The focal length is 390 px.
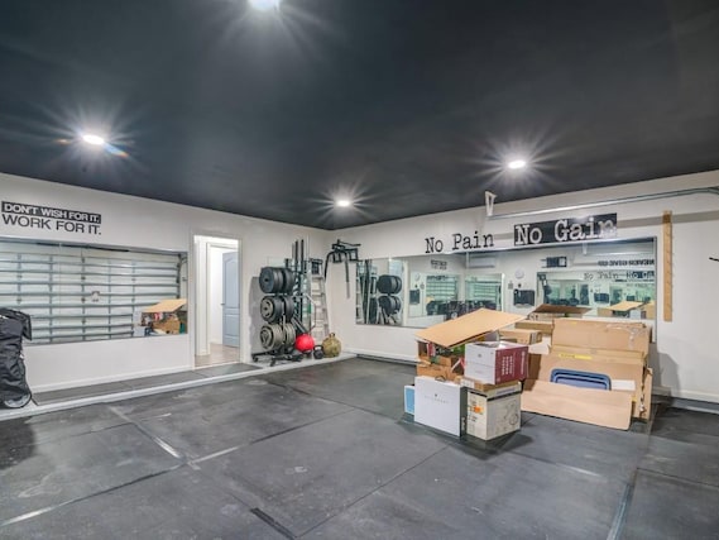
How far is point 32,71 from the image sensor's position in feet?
7.96

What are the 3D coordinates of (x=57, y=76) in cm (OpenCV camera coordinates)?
(-195, -125, 248)

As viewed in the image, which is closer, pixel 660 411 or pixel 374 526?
pixel 374 526

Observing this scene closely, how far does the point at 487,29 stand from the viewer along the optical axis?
207cm

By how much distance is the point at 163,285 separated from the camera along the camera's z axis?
608 cm

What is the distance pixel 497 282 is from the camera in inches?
244

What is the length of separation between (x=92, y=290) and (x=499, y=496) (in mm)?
5592

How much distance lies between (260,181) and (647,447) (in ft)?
15.7

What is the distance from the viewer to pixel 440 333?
399 centimetres

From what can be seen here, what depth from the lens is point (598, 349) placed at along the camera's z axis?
4366 millimetres

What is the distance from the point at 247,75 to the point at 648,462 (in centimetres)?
411

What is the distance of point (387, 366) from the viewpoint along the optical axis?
6.90m

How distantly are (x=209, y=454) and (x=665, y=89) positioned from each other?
433 centimetres

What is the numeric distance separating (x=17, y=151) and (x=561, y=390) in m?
6.17

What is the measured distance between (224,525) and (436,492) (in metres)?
1.35

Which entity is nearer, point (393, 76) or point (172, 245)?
point (393, 76)

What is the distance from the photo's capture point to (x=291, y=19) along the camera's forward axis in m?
1.97

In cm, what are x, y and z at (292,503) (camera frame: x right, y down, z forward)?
(-43, 148, 246)

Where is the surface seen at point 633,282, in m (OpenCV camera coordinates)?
(3.45, 0.16, 4.96)

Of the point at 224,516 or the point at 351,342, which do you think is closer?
the point at 224,516

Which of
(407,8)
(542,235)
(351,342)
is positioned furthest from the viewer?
(351,342)

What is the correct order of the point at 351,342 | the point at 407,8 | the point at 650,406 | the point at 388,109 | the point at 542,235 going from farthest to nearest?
the point at 351,342
the point at 542,235
the point at 650,406
the point at 388,109
the point at 407,8

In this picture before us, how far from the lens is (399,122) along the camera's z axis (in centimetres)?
321
